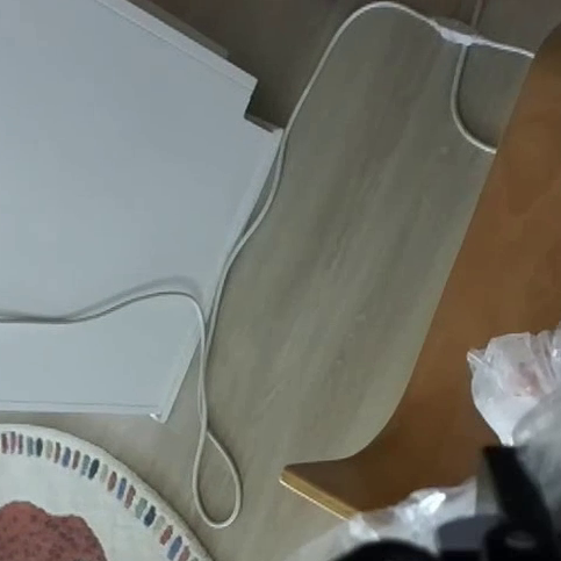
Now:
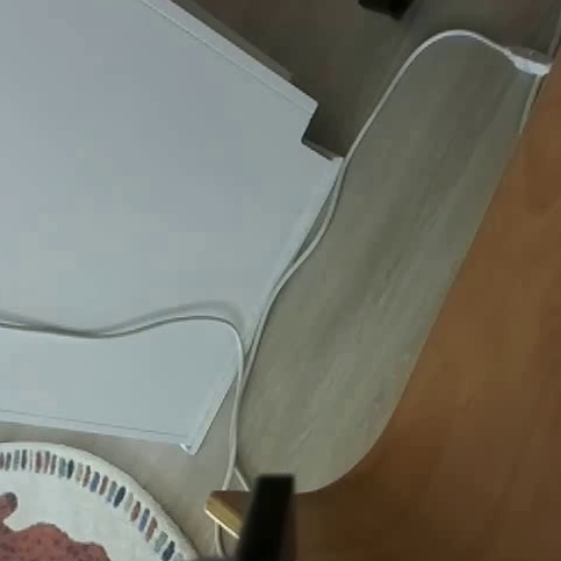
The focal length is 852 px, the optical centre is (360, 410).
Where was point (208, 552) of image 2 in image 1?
[188, 512]
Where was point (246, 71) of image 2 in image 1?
[191, 56]
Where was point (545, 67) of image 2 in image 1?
[469, 38]
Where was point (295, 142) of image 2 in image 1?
[238, 117]
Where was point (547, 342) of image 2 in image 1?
[536, 320]
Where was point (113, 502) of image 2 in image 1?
[87, 474]
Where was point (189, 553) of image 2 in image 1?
[171, 515]
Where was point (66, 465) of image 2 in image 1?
[34, 443]
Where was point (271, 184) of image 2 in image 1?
[218, 160]
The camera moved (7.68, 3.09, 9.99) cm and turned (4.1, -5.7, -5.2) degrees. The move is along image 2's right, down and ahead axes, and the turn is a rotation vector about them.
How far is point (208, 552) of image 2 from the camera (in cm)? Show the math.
Same point in image 1: (188, 512)
Lens distortion: small
Without the rotation = (188, 512) rotated by (-4.1, 5.7, 5.2) degrees = (262, 560)
Disparity in x = 262 − 208 = 54 px
Pixels from centre = 262 − 360 = -98 px
Depth = (focal length × move right − pixels from centre × move ahead) / disparity = (852 × 7.68 − (-98) × 9.99) / 54 = (6543.36 − (-979.02)) / 54 = 7522.38 / 54 = 139.3 cm
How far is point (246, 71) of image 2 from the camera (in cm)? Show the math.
Same point in image 1: (191, 56)
Lens distortion: small
Without the rotation = (191, 56) rotated by (-4.1, 5.7, 5.2) degrees = (310, 120)
Disparity in x = 310 − 246 = 64 px
Pixels from centre = 310 − 360 = -50 px
Depth = (focal length × move right − pixels from centre × move ahead) / disparity = (852 × 7.68 − (-50) × 9.99) / 64 = (6543.36 − (-499.5)) / 64 = 7042.86 / 64 = 110.0 cm
